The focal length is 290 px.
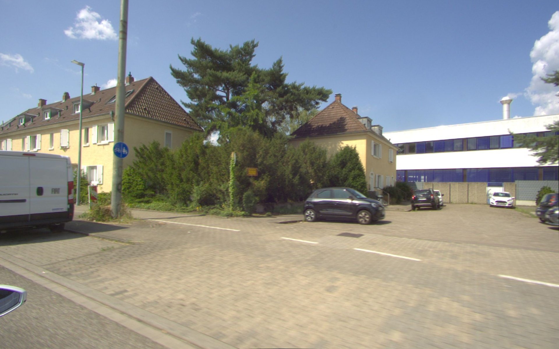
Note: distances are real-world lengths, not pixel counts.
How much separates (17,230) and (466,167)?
4396cm

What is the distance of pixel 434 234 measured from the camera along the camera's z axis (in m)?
9.22

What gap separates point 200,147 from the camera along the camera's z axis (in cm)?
1610

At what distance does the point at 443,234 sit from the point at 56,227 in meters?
11.9

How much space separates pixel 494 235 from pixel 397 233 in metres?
3.17

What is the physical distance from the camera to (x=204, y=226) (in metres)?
9.07

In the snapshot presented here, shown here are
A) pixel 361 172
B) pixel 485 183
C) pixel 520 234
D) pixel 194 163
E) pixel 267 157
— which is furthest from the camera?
pixel 485 183

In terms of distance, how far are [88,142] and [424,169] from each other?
133ft

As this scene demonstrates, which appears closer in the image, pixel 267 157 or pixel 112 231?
pixel 112 231

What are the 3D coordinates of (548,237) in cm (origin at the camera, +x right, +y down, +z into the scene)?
(864, 178, 917)

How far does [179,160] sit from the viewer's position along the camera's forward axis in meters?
16.6

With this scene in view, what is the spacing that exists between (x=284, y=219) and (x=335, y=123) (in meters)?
17.4

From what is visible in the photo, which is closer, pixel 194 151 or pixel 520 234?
pixel 520 234

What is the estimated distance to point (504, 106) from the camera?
4434 centimetres

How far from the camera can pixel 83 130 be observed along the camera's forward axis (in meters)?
22.4

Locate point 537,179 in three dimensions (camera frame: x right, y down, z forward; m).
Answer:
(32.01, -0.07, 35.50)

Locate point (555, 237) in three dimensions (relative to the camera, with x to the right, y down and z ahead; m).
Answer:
(9.04, 1.81, 9.36)

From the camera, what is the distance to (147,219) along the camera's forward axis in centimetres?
1062

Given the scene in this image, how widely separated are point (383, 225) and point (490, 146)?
34295mm

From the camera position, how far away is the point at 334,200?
12465 mm

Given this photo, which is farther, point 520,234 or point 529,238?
point 520,234

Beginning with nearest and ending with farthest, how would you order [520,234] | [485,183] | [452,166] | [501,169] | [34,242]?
[34,242] → [520,234] → [485,183] → [501,169] → [452,166]

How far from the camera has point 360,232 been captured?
849 centimetres
